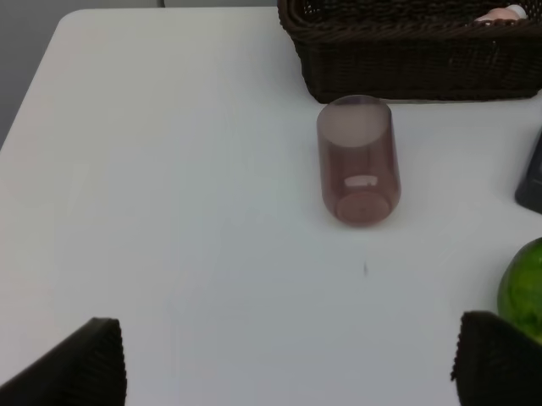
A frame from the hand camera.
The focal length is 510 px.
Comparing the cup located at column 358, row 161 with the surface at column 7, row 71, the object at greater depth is the surface at column 7, row 71.
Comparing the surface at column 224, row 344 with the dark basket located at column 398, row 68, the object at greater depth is the dark basket located at column 398, row 68.
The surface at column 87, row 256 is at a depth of 41.2 centimeters.
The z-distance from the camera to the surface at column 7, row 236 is 42.6 centimeters.
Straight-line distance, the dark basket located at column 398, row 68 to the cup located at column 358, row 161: 12.0 centimeters.
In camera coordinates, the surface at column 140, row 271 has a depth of 40.3 centimeters.
